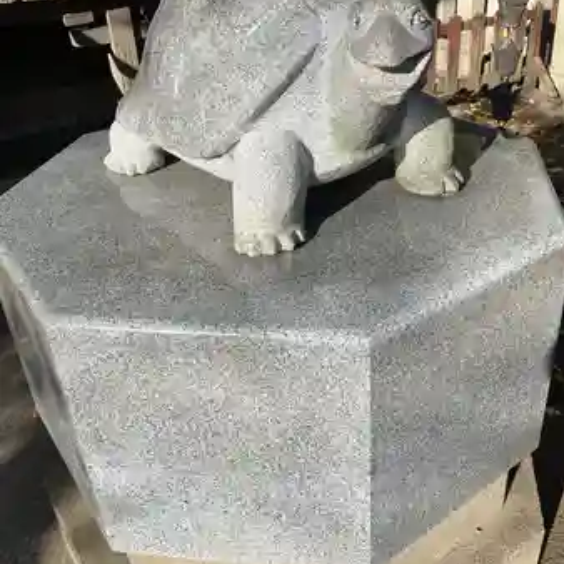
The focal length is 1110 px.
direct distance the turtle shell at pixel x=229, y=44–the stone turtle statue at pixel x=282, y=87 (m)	0.12
